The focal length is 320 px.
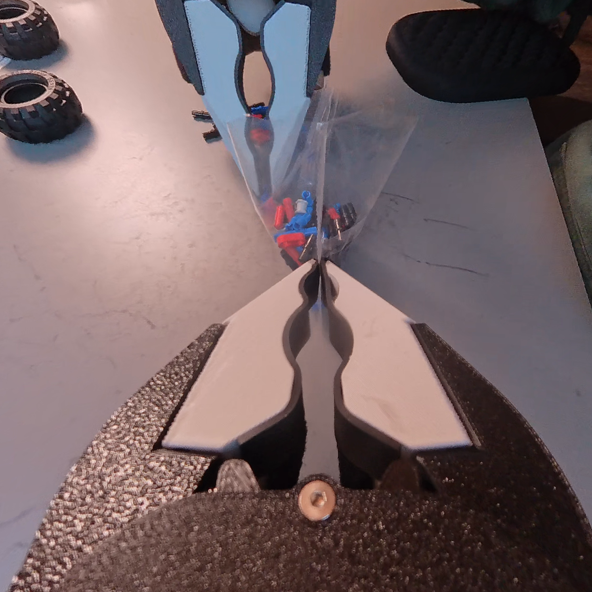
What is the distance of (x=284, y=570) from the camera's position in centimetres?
4.5

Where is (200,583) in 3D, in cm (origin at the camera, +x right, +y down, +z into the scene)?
(-1.3, 3.9, 4.4)

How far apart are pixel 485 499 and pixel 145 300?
7.36 inches

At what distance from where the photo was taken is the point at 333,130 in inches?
9.95

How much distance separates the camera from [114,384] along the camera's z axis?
172 mm

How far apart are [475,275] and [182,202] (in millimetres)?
202

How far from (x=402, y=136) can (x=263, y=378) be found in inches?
9.99

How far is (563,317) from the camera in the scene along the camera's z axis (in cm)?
18.3

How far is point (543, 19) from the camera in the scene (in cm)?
27.3

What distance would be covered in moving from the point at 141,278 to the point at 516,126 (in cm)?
32.5

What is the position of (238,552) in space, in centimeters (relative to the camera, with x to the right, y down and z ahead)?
(-0.8, 3.7, 4.7)

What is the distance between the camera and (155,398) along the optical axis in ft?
0.25

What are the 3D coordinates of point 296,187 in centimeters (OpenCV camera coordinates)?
(0.1, -6.3, 18.5)

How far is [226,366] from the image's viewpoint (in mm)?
84

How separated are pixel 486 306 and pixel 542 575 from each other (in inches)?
6.81

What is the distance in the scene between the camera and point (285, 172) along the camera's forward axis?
0.19m

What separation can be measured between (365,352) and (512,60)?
1.147ft

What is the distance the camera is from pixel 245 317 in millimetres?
102
